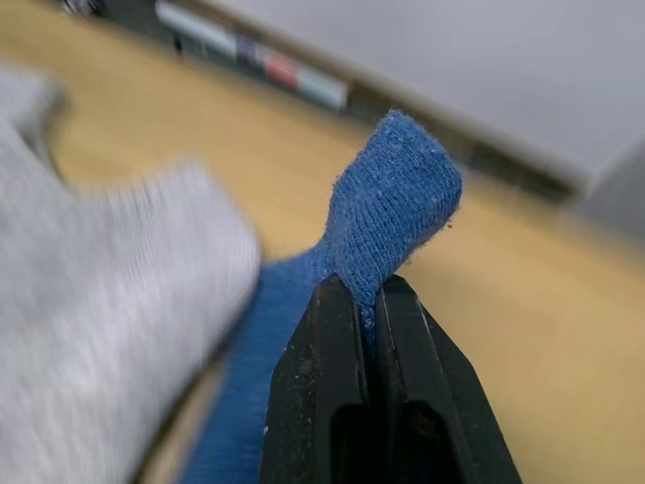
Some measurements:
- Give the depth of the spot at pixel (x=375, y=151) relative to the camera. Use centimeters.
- 8.9 cm or so.
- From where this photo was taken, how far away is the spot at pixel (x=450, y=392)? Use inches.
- Depth: 2.5 in.
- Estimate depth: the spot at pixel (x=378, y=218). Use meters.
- 0.086 m or so.
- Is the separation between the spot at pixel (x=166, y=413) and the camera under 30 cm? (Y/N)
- Y
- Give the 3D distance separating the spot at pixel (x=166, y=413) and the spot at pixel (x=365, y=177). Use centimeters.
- I get 9.4 cm.
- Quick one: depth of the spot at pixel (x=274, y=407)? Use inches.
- The spot at pixel (x=274, y=407) sits about 2.4 in away.
